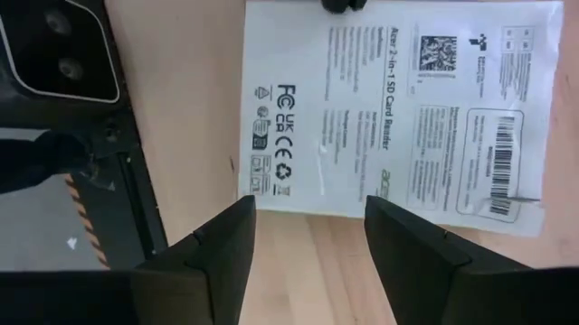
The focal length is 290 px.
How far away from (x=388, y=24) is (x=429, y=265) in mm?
84

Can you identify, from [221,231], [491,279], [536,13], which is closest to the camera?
[491,279]

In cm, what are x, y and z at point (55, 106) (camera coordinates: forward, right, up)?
(10.3, -8.2, 2.0)

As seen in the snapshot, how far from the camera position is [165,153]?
0.134 m

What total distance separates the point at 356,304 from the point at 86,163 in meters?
0.141

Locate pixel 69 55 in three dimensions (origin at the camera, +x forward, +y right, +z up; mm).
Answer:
(108, -82, 40)

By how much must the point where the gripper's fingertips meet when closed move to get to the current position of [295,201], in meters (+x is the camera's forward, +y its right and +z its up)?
(0.009, -0.008, 0.003)

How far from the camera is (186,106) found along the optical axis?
5.18 inches

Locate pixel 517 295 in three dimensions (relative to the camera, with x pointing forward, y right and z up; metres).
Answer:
(0.046, 0.037, -0.021)

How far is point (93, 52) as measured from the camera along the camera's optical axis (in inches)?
4.67

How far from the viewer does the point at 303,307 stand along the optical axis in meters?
0.132

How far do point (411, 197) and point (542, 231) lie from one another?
0.058 metres

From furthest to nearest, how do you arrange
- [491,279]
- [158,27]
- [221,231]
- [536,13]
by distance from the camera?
[158,27]
[536,13]
[221,231]
[491,279]

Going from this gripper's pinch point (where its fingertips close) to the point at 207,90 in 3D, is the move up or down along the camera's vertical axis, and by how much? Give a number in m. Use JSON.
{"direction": "up", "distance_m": 0.051}

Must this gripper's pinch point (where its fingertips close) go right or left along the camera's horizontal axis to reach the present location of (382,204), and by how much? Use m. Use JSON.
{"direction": "right", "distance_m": 0.021}

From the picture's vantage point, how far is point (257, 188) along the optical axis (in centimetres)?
12.2

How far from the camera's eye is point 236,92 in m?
0.128

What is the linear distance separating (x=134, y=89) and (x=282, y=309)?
12.2cm

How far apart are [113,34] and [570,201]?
0.206 metres

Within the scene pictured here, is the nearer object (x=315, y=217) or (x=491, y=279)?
(x=491, y=279)

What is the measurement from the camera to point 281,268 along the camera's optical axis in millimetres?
132

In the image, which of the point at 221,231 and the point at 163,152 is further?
the point at 163,152

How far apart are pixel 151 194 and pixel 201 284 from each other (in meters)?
0.095

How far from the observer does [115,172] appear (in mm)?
136

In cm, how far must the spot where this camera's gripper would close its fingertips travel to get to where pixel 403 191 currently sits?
3.3

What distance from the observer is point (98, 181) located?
0.138 m

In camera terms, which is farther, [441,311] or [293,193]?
[293,193]
